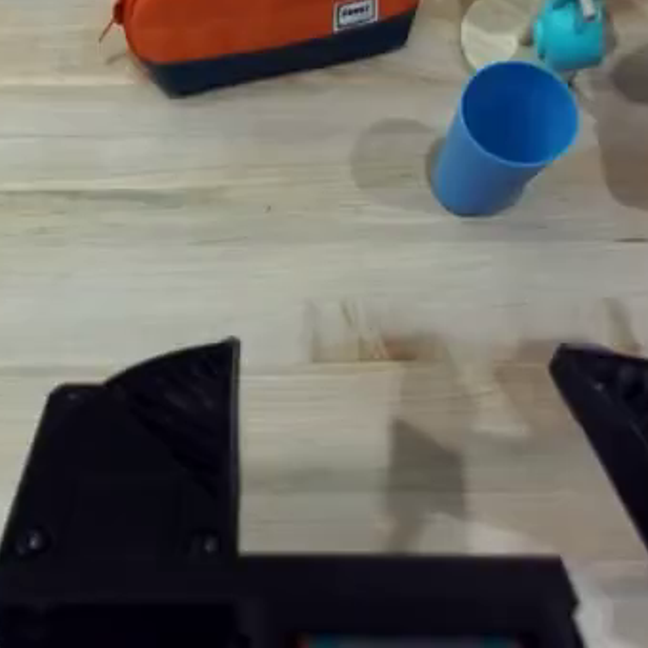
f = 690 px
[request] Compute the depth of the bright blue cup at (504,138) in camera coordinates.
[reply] Its depth is about 506 mm.
